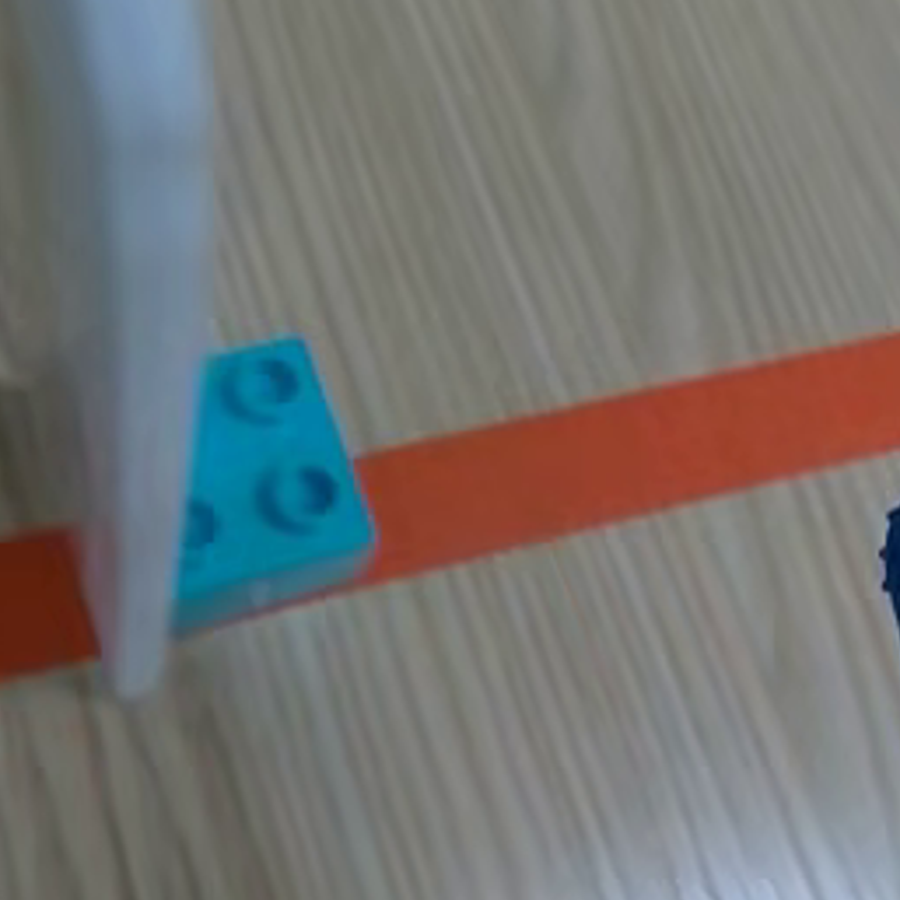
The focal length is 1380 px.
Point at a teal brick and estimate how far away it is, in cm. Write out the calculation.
Location: (271, 471)
Opposite edges: (206, 362), (281, 599)
Size in pixels = √((281 − 206)² + (599 − 362)²) = 249 px
Real size ≈ 3.4 cm
Depth = focal length × real size / size in pixels = 1380 × 3.4 / 249 = 18.8 cm
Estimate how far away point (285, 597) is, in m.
0.194
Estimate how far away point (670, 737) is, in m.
0.201
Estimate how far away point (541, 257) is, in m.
0.226
